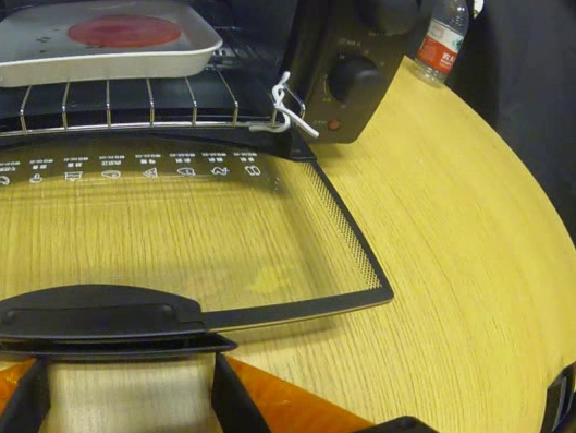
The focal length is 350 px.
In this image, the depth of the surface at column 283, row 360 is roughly 14.7 centimeters.
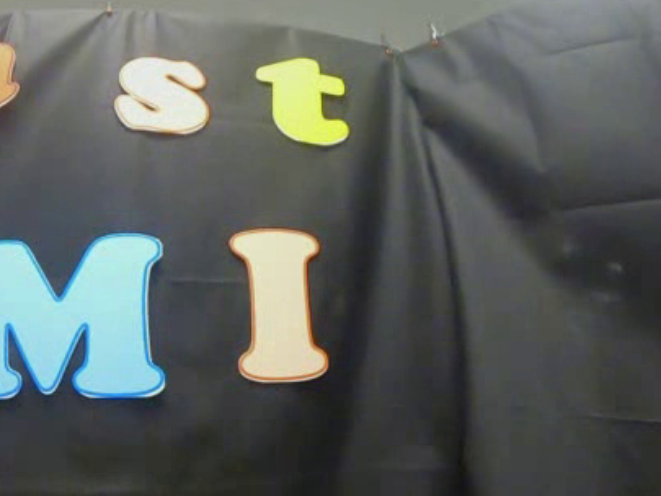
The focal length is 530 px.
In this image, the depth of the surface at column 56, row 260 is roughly 81.3 centimeters.
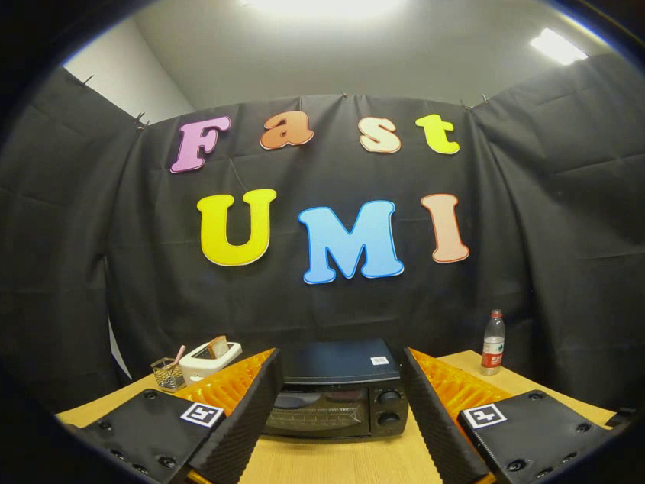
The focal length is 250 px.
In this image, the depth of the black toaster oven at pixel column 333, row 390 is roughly 31.3 centimeters.
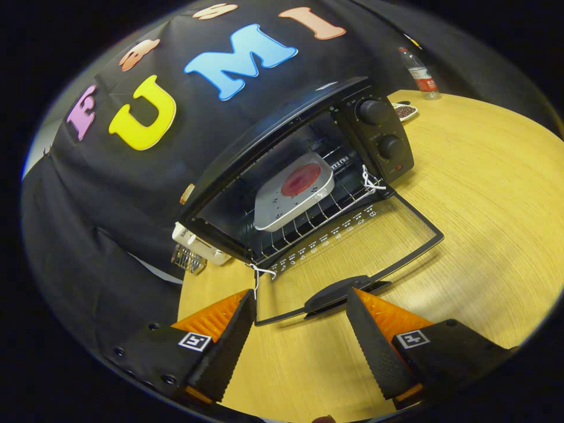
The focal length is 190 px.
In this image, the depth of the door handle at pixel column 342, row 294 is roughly 15.8 centimeters.
